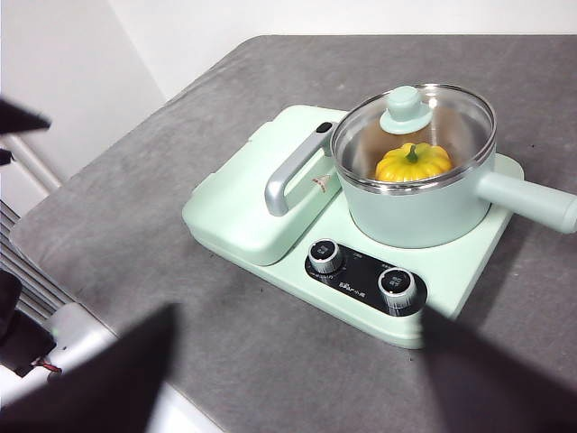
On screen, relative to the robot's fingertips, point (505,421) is lower.
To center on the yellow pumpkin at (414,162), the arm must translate right.
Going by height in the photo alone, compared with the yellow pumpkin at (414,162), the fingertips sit lower.
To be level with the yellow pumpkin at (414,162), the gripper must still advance 32 centimeters.
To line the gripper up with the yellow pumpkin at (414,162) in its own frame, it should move 12 centimeters to the right and 3 centimeters down.
